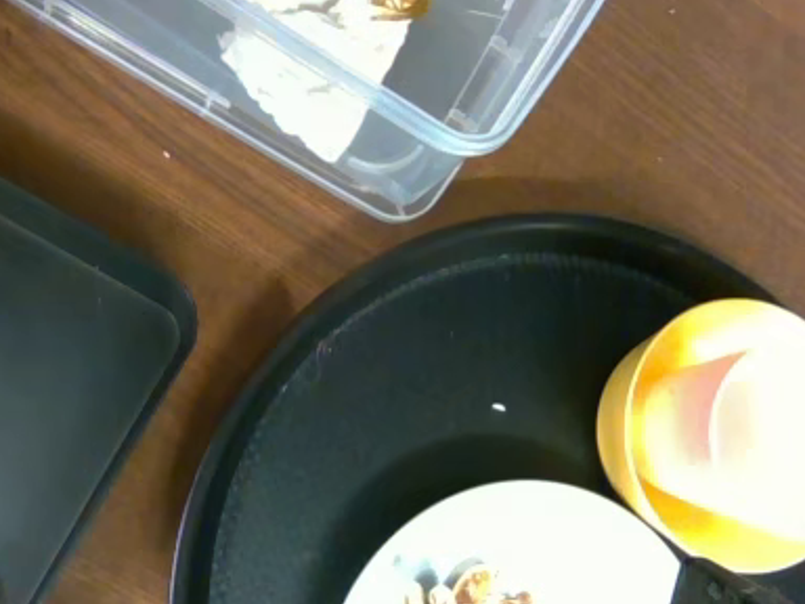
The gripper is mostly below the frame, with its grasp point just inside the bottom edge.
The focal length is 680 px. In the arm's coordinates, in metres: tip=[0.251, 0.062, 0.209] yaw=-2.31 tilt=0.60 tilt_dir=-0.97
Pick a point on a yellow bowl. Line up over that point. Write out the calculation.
Yellow bowl: pixel (724, 326)
Where the gripper would land: (265, 493)
Gap right in the image: about 0.200 m
Gap up in the image: about 0.077 m
Image right, in the arm's axes = (cos(yaw), sin(yaw)) = (cos(-2.31), sin(-2.31)) = (-0.674, -0.739)
Image up, in the arm's axes = (-sin(yaw), cos(yaw)) = (0.739, -0.674)
Move = gap right * image right + gap up * image up = 0.200 * (-0.674, -0.739) + 0.077 * (0.739, -0.674) = (-0.078, -0.200) m
Goal = tip + move = (0.251, 0.062) + (-0.078, -0.200) = (0.173, -0.138) m
Length of the move = sqrt((-0.078)^2 + (-0.200)^2) = 0.215 m
Lined up before moving (within 0.02 m)? 0.215 >= 0.02, so no
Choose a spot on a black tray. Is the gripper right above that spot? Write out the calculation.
Black tray: pixel (495, 315)
Where the gripper would land: (265, 493)
Gap right in the image: about 0.109 m
Gap up in the image: about 0.086 m
Image right, in the arm's axes = (cos(yaw), sin(yaw)) = (cos(-2.31), sin(-2.31)) = (-0.674, -0.739)
Image up, in the arm's axes = (-sin(yaw), cos(yaw)) = (0.739, -0.674)
Move = gap right * image right + gap up * image up = 0.109 * (-0.674, -0.739) + 0.086 * (0.739, -0.674) = (-0.010, -0.139) m
Goal = tip + move = (0.251, 0.062) + (-0.010, -0.139) = (0.241, -0.077) m
Length of the move = sqrt((-0.010)^2 + (-0.139)^2) = 0.139 m
Lined up (within 0.02 m)? 0.139 >= 0.02, so no
